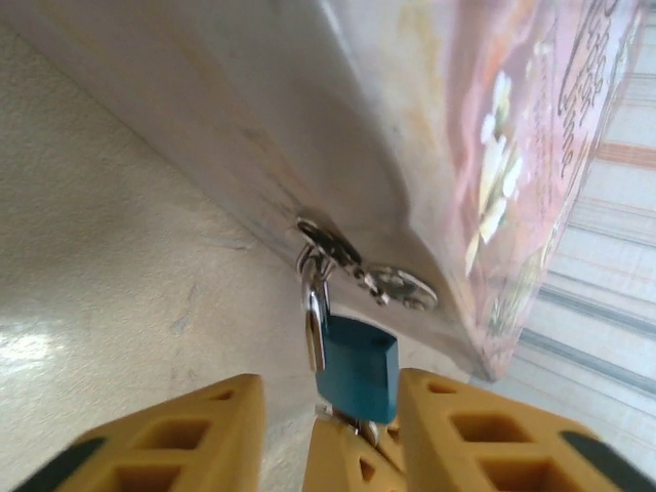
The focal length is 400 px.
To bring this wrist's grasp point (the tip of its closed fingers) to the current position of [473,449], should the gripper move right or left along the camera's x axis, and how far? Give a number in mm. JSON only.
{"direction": "right", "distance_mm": 21}

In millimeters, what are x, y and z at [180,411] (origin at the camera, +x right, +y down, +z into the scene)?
(-26, 31, 73)

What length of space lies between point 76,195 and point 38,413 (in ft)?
0.202

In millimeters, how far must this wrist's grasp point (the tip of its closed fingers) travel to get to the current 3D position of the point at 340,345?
11

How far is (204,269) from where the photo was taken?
0.451 feet

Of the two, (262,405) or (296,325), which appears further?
(296,325)

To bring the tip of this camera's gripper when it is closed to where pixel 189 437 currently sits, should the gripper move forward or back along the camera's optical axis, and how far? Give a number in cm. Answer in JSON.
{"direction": "back", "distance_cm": 2.2}

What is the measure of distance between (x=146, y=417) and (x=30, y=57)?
0.078m

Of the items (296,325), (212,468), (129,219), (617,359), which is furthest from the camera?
(617,359)

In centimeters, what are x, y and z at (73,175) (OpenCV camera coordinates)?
(-6.1, -1.7, 9.7)

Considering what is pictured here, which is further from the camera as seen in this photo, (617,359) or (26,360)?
(617,359)

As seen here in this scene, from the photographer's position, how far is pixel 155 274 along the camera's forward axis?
0.123 m

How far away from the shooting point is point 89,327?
0.112 m

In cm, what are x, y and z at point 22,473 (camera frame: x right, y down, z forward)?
(-8.4, 6.4, 11.0)

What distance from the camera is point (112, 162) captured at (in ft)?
0.338

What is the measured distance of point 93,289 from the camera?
0.110 m

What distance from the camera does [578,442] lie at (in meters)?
0.060

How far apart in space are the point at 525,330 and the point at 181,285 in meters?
0.600

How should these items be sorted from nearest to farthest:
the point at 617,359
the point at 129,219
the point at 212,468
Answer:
the point at 212,468 → the point at 129,219 → the point at 617,359

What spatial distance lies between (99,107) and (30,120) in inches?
0.60

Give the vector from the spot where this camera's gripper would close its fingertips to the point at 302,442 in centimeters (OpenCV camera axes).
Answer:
(-1.3, 8.2, 13.9)

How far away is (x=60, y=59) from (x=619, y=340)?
0.671 metres

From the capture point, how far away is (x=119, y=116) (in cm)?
10.0

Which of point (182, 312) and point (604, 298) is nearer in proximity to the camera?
point (182, 312)

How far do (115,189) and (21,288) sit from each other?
0.107 feet

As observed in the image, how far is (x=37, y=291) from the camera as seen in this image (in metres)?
0.099

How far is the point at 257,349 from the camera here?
17.3 cm
